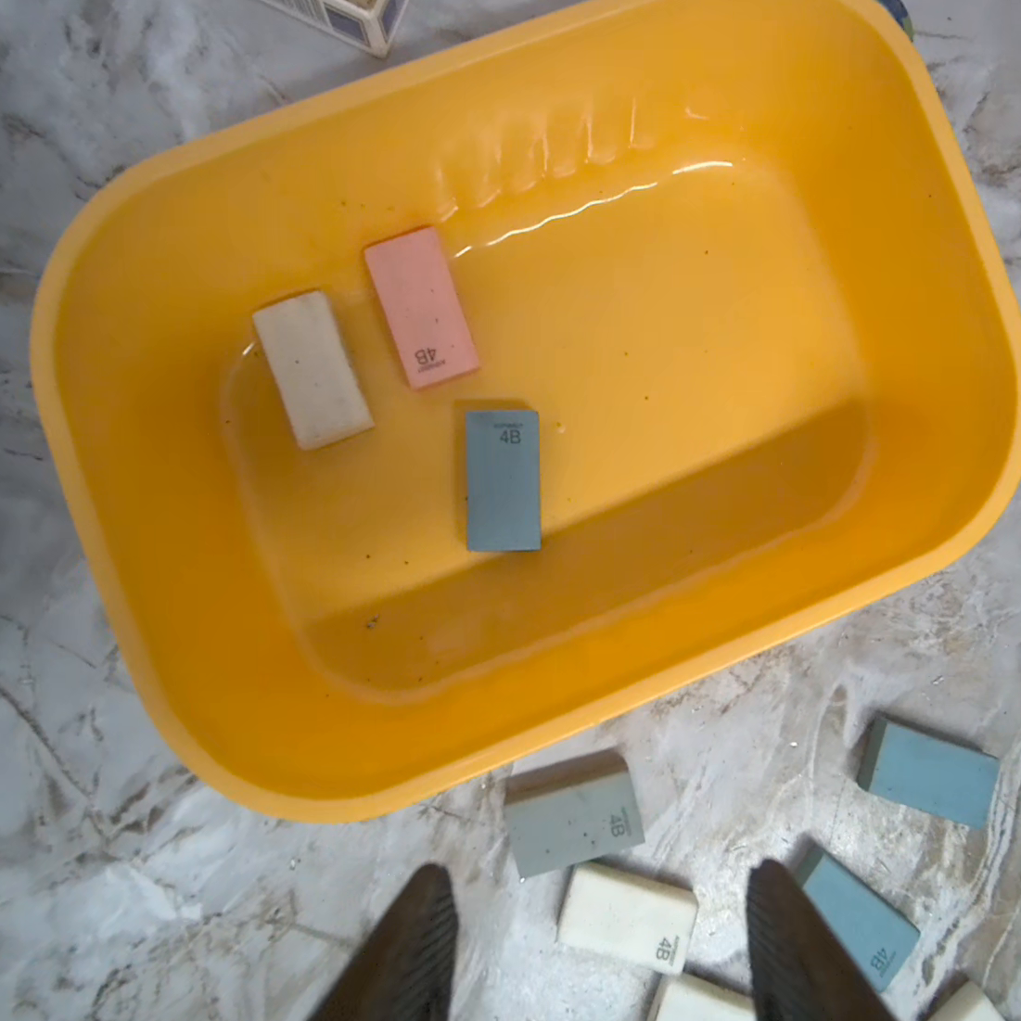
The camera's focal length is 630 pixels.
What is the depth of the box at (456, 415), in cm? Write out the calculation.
True size ~ 23.9 cm
Edges: (86, 554), (986, 217)
Size in the image = sqrt((986 - 86)**2 + (554 - 217)**2) = 961 px
Depth = focal length * true size / size in the image = 630 * 23.9 / 961 = 15.7 cm
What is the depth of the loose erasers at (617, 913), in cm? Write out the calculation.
True size ~ 4.4 cm
Edges: (564, 899), (691, 934)
Size in the image = sqrt((691 - 564)**2 + (934 - 899)**2) = 132 px
Depth = focal length * true size / size in the image = 630 * 4.4 / 132 = 21.0 cm
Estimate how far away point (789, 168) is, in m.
0.217
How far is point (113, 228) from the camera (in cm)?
15.7
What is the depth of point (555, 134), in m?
0.192
